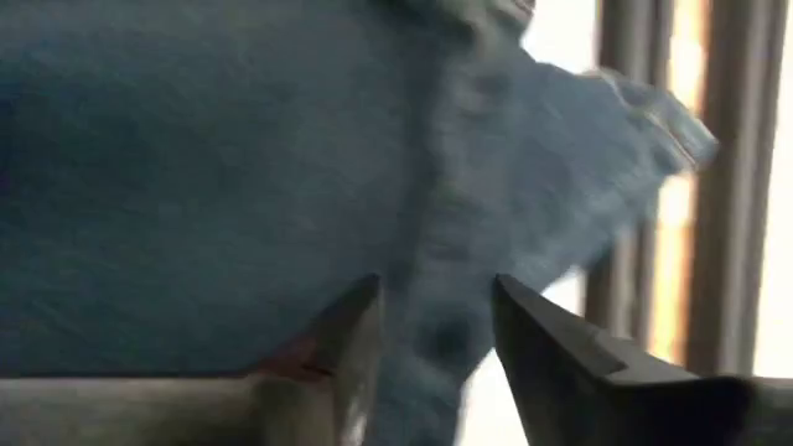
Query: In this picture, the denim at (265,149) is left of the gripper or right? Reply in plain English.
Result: Horizontally, the denim at (265,149) is offset from the gripper to the left.
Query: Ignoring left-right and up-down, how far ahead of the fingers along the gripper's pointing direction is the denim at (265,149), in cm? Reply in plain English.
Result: The fingertips would come level with the denim at (265,149) after a forward move of 4.8 centimetres.
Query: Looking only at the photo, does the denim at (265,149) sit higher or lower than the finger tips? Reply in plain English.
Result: In the photo, the denim at (265,149) appears higher than the finger tips.
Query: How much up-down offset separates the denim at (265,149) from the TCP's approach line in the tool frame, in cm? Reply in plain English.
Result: In the gripper frame, the vertical correction needed to align with the denim at (265,149) is 3.1 centimetres up.
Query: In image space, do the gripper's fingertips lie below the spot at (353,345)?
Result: No.
